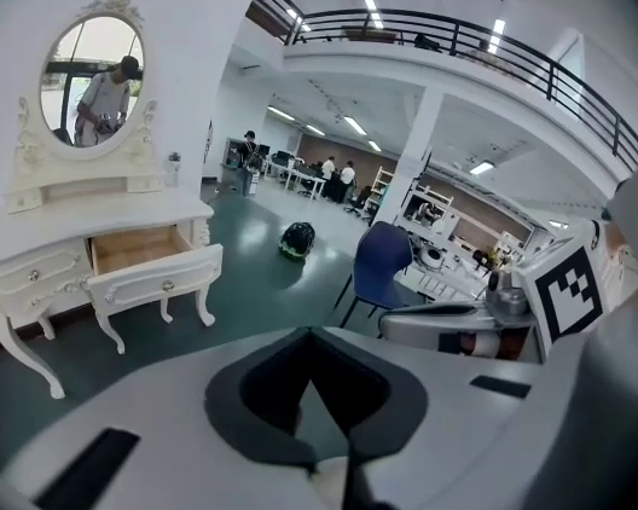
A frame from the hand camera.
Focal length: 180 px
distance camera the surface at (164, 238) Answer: 23.8 in
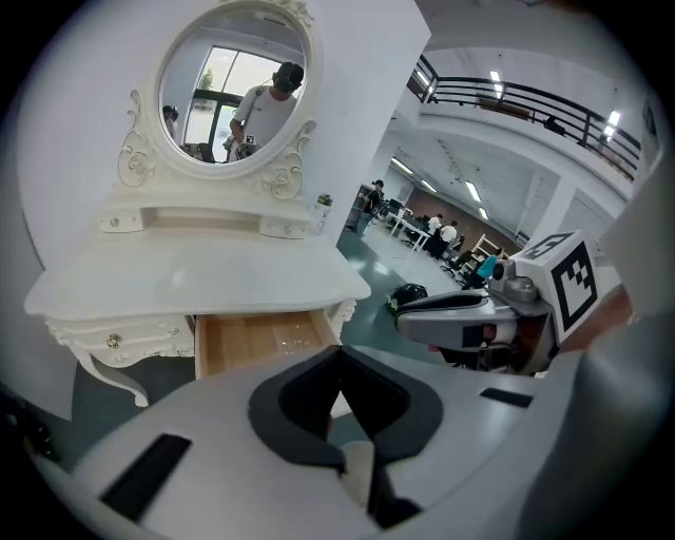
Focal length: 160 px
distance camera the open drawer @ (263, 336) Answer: 14.9 in
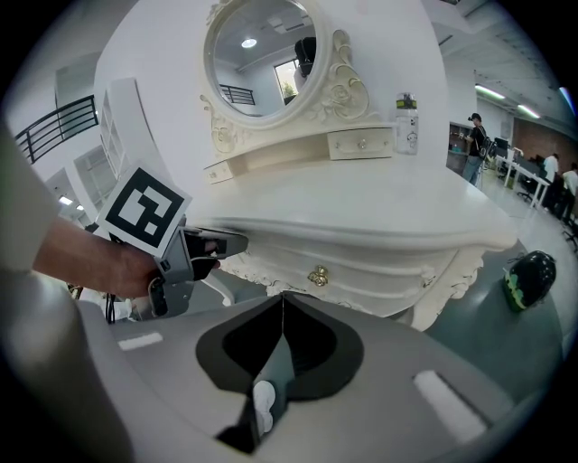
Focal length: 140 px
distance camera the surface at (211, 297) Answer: 36.4 in
